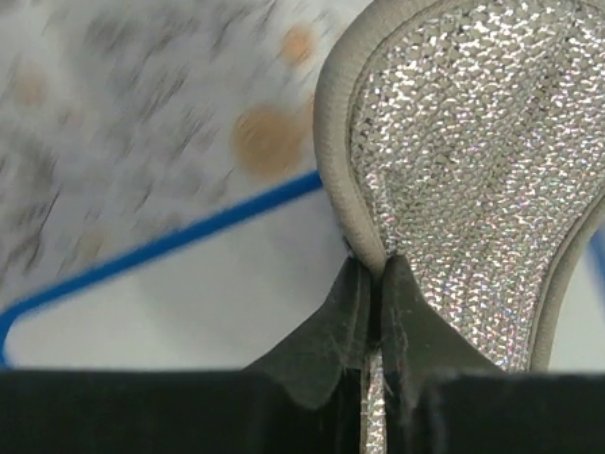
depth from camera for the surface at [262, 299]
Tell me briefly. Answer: Around 20.4 cm.
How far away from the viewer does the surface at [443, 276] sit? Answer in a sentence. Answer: That's 14.6 cm.
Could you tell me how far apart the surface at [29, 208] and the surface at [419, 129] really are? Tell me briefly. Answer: roughly 18.4 cm
